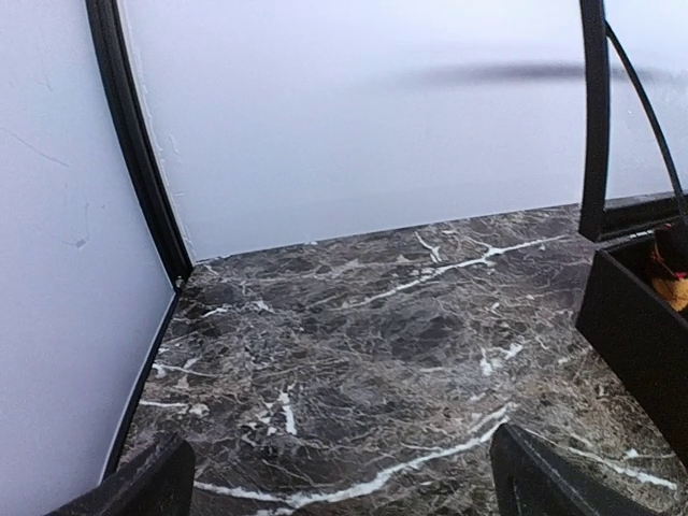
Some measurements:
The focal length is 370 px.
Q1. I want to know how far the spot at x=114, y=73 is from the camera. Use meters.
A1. 0.340 m

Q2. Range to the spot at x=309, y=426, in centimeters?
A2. 23.3 cm

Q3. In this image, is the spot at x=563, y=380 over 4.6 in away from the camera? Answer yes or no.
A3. yes

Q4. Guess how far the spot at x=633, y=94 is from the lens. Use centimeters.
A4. 34.8 cm

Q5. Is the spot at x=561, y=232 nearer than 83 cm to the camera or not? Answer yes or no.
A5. yes

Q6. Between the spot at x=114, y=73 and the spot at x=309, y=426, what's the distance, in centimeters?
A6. 42.2 cm

